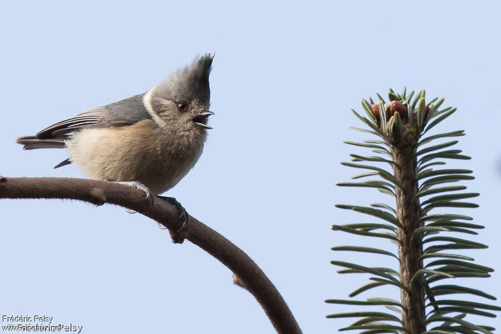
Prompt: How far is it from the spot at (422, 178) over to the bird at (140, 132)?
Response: 7.7 inches.

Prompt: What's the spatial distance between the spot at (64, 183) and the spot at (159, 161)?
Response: 5.6 inches.

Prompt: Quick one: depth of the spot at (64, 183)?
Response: 10.9 inches.

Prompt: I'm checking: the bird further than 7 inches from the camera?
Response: Yes.

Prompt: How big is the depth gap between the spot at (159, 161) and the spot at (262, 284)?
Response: 5.0 inches.

